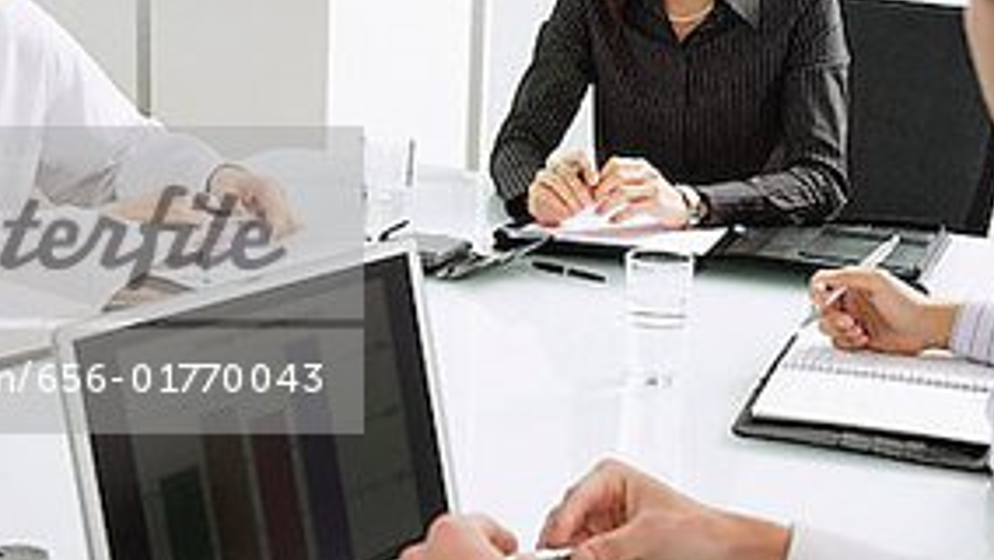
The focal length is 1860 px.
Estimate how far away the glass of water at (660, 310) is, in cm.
201.4
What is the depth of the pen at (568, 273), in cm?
235.0
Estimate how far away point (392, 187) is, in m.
2.529
